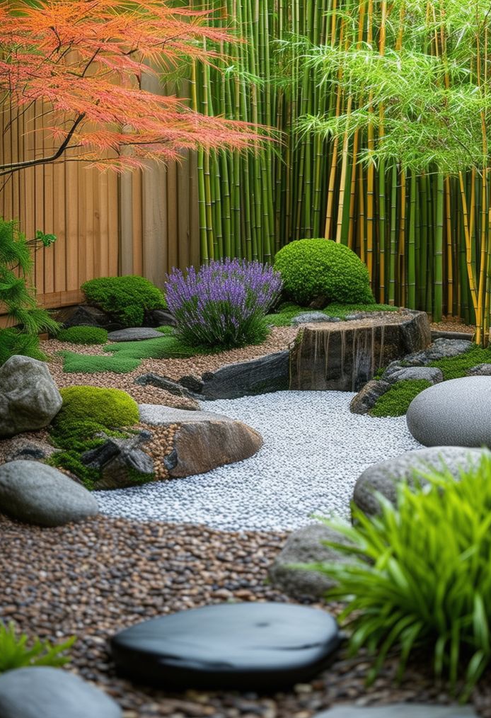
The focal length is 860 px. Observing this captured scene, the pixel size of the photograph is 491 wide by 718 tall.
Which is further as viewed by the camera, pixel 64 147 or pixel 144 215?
pixel 144 215

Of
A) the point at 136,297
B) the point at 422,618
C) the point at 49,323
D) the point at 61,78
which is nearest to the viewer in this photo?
the point at 422,618

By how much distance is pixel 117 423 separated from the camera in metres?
3.71

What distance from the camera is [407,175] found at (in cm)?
688

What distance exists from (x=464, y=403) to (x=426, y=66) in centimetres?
236

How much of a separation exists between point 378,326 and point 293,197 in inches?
96.4

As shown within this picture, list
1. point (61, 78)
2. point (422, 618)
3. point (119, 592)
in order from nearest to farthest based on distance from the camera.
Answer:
1. point (422, 618)
2. point (119, 592)
3. point (61, 78)

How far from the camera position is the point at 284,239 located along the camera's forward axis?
7.55m

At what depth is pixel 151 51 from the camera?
4271 millimetres

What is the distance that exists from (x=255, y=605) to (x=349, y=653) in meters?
0.31

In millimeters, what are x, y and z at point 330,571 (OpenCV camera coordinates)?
(187, 465, 1892)

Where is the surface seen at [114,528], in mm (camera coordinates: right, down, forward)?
(-431, 559, 2840)

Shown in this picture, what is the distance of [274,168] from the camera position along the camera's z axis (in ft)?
24.6

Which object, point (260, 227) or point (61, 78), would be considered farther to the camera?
point (260, 227)

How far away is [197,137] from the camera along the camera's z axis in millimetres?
4793

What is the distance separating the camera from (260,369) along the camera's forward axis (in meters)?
5.22

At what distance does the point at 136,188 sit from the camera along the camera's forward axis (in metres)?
7.24

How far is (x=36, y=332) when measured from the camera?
4516 mm

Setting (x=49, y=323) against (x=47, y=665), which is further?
(x=49, y=323)

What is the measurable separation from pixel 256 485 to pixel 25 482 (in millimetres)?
963

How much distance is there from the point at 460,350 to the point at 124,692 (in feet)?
13.0

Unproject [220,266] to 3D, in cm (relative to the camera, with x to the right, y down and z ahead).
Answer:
(-18, -64, 599)

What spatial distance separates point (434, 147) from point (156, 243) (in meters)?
2.67
